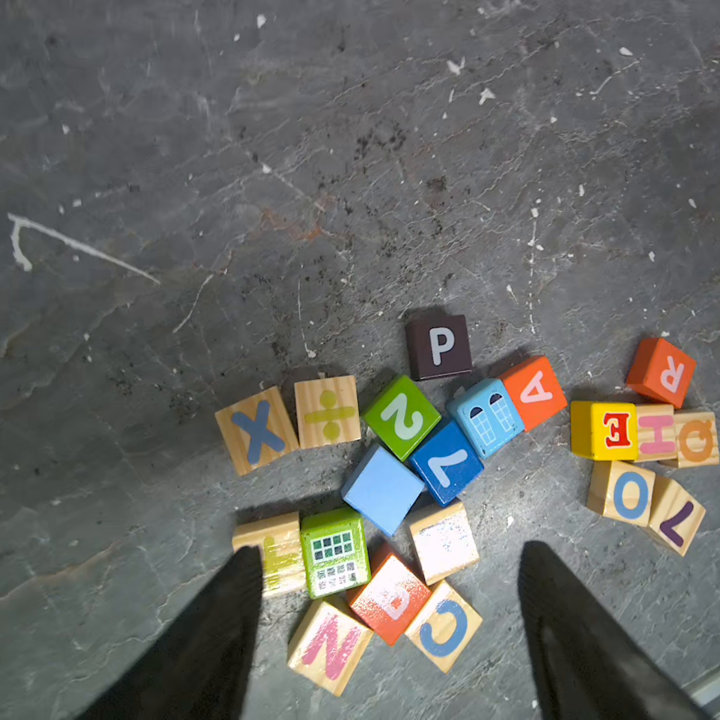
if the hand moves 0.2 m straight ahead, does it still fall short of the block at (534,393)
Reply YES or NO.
NO

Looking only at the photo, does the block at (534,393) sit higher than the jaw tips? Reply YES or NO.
YES.

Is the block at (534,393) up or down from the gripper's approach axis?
It's down in the gripper's frame.

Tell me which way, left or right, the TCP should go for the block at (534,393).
My answer: right.

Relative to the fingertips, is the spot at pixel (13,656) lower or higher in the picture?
In the picture, the spot at pixel (13,656) appears lower than the fingertips.

